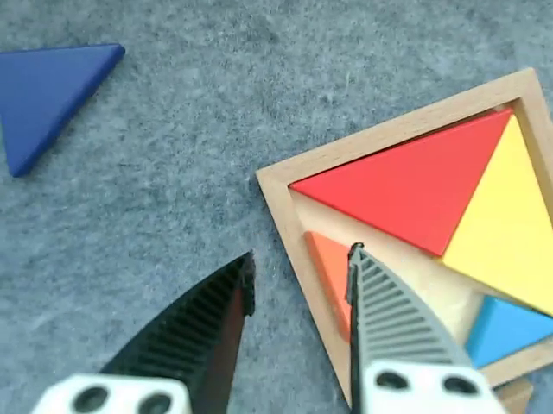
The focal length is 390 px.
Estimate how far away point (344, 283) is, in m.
0.157
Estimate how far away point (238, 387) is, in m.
0.165
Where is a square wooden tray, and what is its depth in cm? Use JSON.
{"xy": [390, 129], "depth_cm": 15.8}
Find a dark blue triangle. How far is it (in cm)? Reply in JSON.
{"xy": [47, 86], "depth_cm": 14.8}
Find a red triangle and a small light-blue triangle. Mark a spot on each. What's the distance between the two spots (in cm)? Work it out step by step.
Red triangle: at (415, 185), depth ~ 15.8 cm
Small light-blue triangle: at (505, 328), depth ~ 16.2 cm
Offset across the image ~ 7.0 cm
Depth offset = 16.2 - 15.8 = 0.4 cm
Total distance = sqrt(offset across the image**2 + depth offset**2) = sqrt(7.0**2 + 0.4**2) = 7.0 cm
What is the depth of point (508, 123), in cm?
15.9
